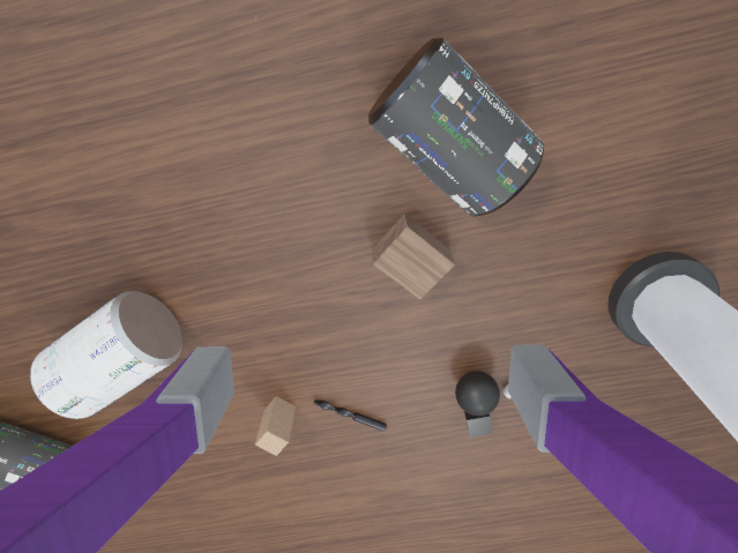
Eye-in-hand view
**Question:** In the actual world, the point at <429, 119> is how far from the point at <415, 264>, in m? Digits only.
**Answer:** 0.129

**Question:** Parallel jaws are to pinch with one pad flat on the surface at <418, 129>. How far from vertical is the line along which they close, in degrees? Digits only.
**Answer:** 23

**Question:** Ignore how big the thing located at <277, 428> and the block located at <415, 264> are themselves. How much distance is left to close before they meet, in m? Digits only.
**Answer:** 0.189

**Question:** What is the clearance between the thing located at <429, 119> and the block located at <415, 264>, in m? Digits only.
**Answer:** 0.039

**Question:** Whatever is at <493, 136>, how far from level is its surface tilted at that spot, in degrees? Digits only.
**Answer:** 25

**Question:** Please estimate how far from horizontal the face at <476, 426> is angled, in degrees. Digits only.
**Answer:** 0

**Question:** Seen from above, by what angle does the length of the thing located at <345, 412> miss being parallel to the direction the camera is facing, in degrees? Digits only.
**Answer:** 65

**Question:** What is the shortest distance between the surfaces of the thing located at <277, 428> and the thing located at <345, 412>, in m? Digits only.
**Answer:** 0.020

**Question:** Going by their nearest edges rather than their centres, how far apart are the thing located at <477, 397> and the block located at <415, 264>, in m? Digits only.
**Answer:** 0.105

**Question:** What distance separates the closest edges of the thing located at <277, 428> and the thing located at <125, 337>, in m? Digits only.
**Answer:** 0.106

